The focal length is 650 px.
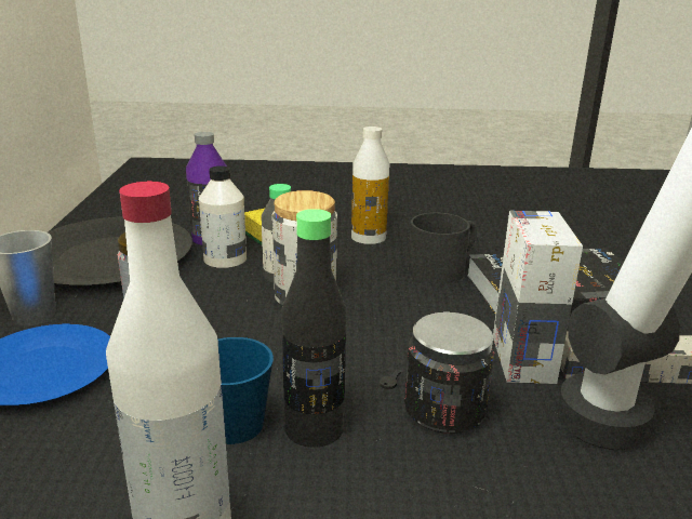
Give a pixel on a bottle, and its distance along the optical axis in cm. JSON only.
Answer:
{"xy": [165, 375], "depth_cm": 42.8}

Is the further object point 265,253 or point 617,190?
point 617,190

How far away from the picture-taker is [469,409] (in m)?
0.65

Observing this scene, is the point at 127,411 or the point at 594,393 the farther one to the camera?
the point at 594,393

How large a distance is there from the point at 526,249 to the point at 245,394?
31.6 centimetres

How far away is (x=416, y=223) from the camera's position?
993mm

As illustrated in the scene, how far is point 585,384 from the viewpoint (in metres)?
0.66

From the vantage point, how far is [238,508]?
567 millimetres

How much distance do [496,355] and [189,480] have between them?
0.44m

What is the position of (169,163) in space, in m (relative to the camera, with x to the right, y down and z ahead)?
(-0.397, -0.215, 1.470)

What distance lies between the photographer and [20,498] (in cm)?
57.2

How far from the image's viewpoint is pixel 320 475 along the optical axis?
60.5 centimetres

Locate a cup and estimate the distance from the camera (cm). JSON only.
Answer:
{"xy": [27, 276], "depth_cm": 79.9}

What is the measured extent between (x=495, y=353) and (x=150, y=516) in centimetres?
45.9

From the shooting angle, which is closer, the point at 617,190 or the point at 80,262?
the point at 80,262

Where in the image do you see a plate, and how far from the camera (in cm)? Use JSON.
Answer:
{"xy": [50, 362], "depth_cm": 75.3}

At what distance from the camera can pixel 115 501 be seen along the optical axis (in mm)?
572

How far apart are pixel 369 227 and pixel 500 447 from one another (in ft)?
1.65

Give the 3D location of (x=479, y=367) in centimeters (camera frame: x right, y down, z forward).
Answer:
(12.8, 10.3, 62.9)

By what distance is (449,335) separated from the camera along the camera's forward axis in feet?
2.12
